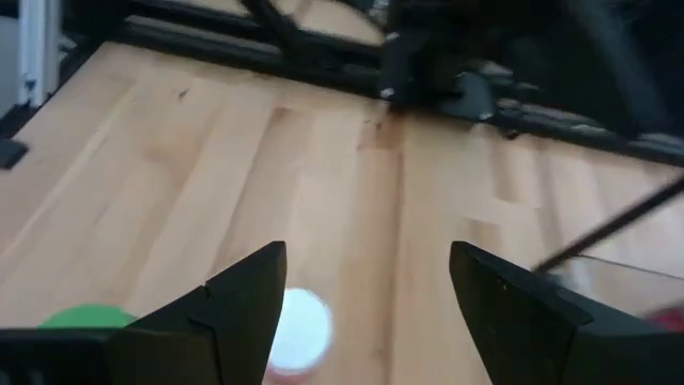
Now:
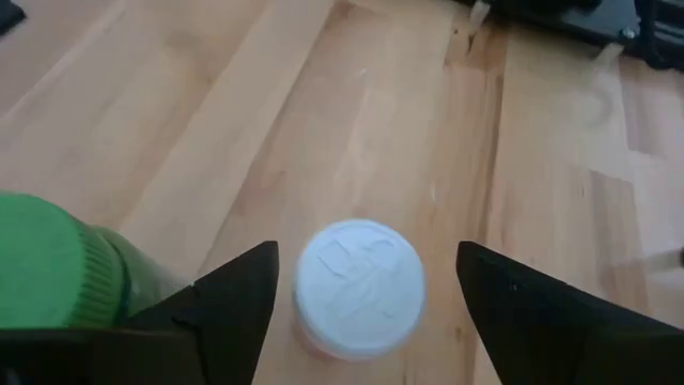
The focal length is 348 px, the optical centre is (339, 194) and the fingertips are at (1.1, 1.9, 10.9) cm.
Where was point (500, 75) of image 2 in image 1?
[401, 151]
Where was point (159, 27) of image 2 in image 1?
[137, 144]
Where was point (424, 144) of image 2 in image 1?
[346, 214]
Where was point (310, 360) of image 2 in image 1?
out of view
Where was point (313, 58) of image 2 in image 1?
[259, 155]
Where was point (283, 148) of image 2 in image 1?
[242, 230]
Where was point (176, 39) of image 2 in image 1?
[152, 151]
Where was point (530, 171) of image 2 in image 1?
[426, 225]
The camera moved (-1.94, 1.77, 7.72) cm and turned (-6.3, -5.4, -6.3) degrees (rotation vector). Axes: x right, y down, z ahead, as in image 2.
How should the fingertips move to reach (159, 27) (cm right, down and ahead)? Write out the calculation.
Match in image 1: (137, 144)
Lens distortion: small
Corrected for the turn = (137, 144) rotated by (6.3, 5.4, 6.3) degrees = (183, 88)
Shift in y = 88 - 27 = 61 px
Pixels from centre = 88 - 194 = -106 px
Depth = (focal length * move down - pixels from centre * move ahead) / shift = (348 * 1.77 - (-106) * 7.72) / 61 = (615.96 - (-818.32)) / 61 = 1434.28 / 61 = 23.5 cm
Right of the camera ≈ -12.4 cm
Down from the camera ≈ -11.4 cm
From the fingertips = (right, down, depth) - fingertips = (-12.4, -11.4, 23.5) - (1.1, 1.9, 10.9) = (-13.5, -13.3, 12.6) cm
Between the fingers? no
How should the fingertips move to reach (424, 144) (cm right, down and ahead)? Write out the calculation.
Match in image 1: (346, 214)
Lens distortion: small
Corrected for the turn = (346, 214) rotated by (6.3, 5.4, 6.3) degrees = (379, 178)
Shift in x = 379 - 424 = -45 px
Pixels from centre = 379 - 339 = 40 px
Depth = (focal length * move right - pixels from centre * move ahead) / shift = (348 * (-1.94) - 40 * 7.72) / (-45) = (-675.12 - 308.8) / (-45) = -983.92 / (-45) = 21.9 cm
Right of the camera = (x - centre x) * depth / focal length = (424 - 339) * 21.9 / 348 = 5.3 cm
Down from the camera = (y - centre y) * depth / focal length = (144 - 194) * 21.9 / 348 = -3.1 cm
From the fingertips = (right, down, depth) - fingertips = (5.3, -3.1, 21.9) - (1.1, 1.9, 10.9) = (4.2, -5.0, 11.0) cm
Between the fingers? no
